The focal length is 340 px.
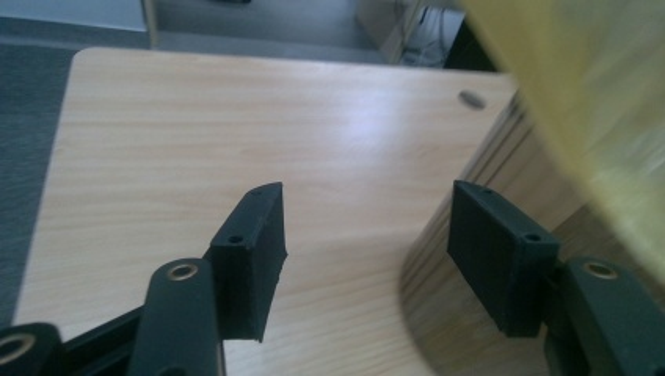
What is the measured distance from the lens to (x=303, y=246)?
0.30m

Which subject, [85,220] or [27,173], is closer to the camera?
[85,220]

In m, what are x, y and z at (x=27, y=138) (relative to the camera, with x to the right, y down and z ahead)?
(-0.922, -0.150, 1.020)

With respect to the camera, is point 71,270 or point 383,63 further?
point 383,63

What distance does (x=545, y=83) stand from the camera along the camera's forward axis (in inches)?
5.42

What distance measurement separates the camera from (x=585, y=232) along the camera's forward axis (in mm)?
155

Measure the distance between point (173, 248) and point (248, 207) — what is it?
21.5 cm

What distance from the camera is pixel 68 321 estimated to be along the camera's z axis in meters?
0.22

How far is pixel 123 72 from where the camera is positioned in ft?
1.27

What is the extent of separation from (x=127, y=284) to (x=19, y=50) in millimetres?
1507

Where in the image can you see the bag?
(596, 94)

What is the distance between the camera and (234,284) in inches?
2.82

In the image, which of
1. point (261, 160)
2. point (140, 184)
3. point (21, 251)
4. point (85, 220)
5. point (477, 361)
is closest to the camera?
point (477, 361)

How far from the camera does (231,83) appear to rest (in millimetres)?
425

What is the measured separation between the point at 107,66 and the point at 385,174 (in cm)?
34.2

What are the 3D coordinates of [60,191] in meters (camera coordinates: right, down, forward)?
(-0.222, 0.003, 0.275)

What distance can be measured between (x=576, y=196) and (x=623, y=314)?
12.5 centimetres

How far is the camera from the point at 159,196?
11.66 inches
